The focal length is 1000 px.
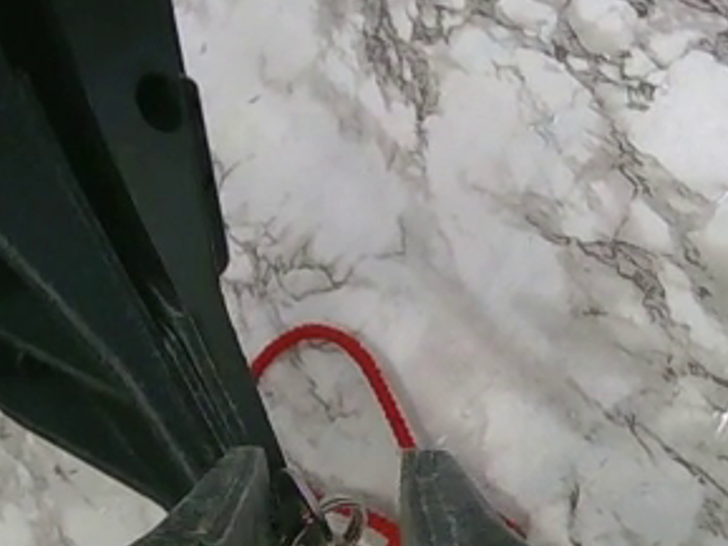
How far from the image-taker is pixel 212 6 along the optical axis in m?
0.514

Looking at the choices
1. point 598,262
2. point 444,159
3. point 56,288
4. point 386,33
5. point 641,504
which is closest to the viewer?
point 56,288

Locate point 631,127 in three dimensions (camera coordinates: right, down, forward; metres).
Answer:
(0.095, -0.052, 0.357)

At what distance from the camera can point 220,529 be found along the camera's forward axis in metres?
0.104

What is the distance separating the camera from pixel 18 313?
183 millimetres

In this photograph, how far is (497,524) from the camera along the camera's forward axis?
10.7 cm

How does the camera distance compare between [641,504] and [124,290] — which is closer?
[124,290]

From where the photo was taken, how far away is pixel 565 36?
39.0cm

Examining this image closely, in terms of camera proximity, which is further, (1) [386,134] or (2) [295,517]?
(1) [386,134]

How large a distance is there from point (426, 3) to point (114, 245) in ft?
0.973

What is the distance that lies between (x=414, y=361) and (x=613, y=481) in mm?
88

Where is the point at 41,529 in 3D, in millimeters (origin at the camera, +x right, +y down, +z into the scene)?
(-137, 109, 417)

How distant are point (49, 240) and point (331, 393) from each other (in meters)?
0.222

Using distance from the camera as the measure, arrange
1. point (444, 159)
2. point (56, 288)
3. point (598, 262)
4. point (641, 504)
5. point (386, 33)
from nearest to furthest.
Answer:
point (56, 288), point (641, 504), point (598, 262), point (444, 159), point (386, 33)

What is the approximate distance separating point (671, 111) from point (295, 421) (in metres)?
0.177

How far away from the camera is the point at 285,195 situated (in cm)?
43.0

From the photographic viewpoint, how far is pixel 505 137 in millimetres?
383

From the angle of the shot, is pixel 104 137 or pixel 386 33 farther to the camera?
pixel 386 33

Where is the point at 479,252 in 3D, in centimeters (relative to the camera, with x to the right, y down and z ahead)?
(4.3, -0.7, 36.6)

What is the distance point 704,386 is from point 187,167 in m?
0.196

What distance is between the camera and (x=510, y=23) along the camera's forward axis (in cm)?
40.7

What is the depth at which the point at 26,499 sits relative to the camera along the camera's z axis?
0.430 m

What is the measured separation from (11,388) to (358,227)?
8.58 inches
